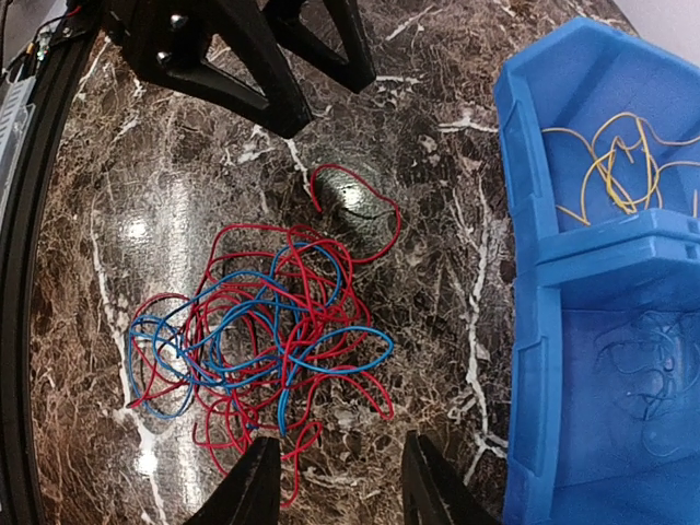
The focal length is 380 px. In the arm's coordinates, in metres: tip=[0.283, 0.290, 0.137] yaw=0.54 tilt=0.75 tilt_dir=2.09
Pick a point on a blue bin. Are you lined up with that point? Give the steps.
Blue bin: pixel (588, 71)
Going straight down, the gripper lands at: (336, 411)
Offset right in the image ≈ 0.178 m
Offset up in the image ≈ 0.211 m
Image right, in the arm's axes = (cos(yaw), sin(yaw)) = (cos(0.54), sin(0.54)) = (0.858, 0.514)
Image up, in the arm's axes = (-sin(yaw), cos(yaw)) = (-0.514, 0.858)
Move = offset right × image right + offset up × image up = 0.178 × (0.858, 0.514) + 0.211 × (-0.514, 0.858) = (0.044, 0.273) m
Target = tip + move = (0.283, 0.290) + (0.044, 0.273) = (0.327, 0.563) m
Distance to move = √(0.044² + 0.273²) = 0.277 m
Lined up (within 0.02 m)? 0.277 ≥ 0.02, so no
